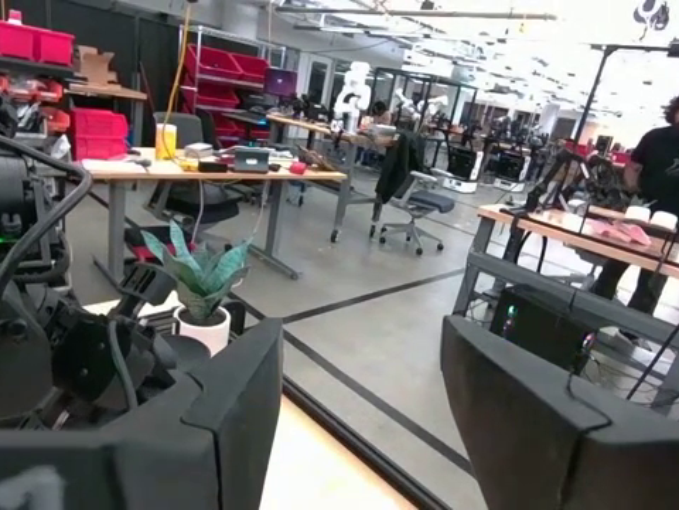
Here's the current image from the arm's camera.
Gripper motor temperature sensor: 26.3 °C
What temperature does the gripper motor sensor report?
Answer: 26.3 °C
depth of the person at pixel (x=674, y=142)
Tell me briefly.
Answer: Relative to the camera, the person at pixel (x=674, y=142) sits at a depth of 2.69 meters.
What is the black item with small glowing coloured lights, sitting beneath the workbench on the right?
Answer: It looks like a computer tower.
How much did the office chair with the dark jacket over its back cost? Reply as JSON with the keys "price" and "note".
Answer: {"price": null, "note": "The photo can't show what the chair cost."}
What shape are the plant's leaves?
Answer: The leaves are long and pointed at the tips.
